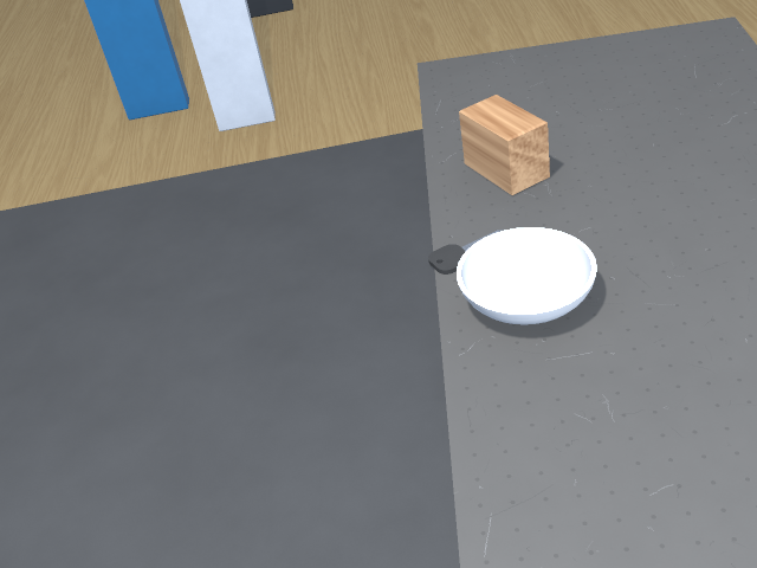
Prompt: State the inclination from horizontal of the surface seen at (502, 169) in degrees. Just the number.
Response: 90

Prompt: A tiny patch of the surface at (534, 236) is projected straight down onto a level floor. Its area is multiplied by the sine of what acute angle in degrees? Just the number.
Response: 20

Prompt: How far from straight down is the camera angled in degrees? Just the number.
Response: 51

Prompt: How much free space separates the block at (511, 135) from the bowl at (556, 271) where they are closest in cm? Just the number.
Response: 7

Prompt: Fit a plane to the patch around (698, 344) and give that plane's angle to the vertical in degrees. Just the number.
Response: 90

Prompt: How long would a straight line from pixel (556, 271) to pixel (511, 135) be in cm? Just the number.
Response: 11

